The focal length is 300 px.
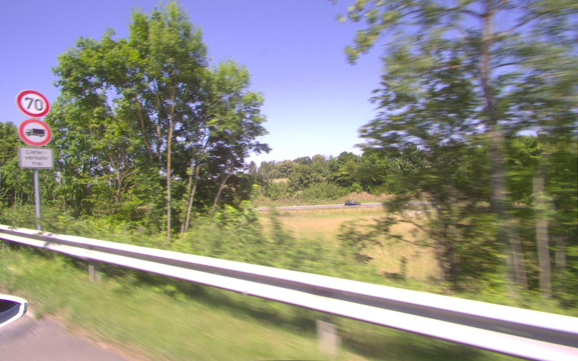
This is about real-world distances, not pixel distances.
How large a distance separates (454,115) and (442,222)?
2925 millimetres

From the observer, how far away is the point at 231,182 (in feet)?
50.7

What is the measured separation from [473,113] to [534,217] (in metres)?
3.56

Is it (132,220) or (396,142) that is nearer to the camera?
(396,142)

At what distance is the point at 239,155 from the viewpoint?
559 inches

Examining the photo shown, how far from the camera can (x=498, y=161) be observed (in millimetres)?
5621

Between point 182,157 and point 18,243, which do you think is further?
point 182,157

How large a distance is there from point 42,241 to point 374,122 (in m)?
8.33

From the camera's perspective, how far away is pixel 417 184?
29.9ft

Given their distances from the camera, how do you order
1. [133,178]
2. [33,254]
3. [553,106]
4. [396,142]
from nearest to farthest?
[33,254] → [553,106] → [396,142] → [133,178]

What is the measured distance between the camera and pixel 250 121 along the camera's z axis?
1344 centimetres

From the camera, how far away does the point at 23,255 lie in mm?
5717

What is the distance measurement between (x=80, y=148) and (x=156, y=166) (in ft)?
41.7

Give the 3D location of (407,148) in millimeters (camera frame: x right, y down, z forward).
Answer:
(3624, -1101, 9100)

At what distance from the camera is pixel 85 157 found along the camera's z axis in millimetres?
18090

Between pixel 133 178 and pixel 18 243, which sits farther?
pixel 133 178

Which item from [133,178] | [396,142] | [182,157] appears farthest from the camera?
[133,178]

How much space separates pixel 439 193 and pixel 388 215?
2.15m

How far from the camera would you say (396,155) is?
939cm

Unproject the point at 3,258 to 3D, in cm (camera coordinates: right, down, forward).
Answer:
(-560, 136, 579)

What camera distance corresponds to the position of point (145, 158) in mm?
12217

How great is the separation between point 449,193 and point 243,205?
8.52 m

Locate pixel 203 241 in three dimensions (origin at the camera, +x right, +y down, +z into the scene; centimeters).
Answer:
(-245, 152, 847)
